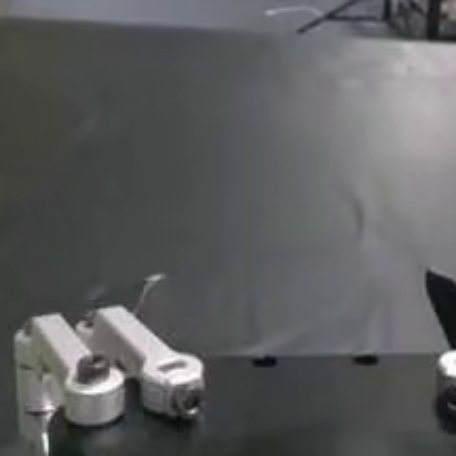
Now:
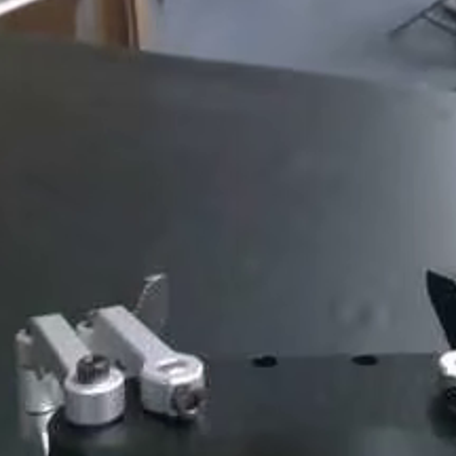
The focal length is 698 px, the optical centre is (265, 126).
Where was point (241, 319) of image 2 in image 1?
out of view
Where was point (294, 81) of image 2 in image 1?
[96, 35]
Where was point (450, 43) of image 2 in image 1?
out of view
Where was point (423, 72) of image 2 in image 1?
out of view
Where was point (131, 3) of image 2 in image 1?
out of view
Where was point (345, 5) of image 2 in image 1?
out of view
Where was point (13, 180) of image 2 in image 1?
out of view
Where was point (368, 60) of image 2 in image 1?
out of view
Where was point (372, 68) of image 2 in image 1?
out of view
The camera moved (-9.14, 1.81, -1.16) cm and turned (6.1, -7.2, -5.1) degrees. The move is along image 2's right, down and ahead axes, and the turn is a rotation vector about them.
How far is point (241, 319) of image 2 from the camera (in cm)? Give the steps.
Same point in image 1: out of view, so can't triangulate
Estimated depth: about 34.8 cm
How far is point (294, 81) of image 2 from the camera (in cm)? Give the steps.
Same point in image 1: (96, 35)
Lens distortion: small
With the camera's turn undone = (96, 35) rotated by (-6.1, 7.2, 5.1) degrees = (193, 101)
Disparity in x = 193 - 294 = -101 px
Pixels from centre = 193 - 265 = -72 px
Depth = (focal length * move right - pixels from centre * move ahead) / disparity = (698 * (-9.14) - (-72) * (-1.16)) / (-101) = (-6379.72 - 83.52) / (-101) = -6463.24 / (-101) = 64.0 cm
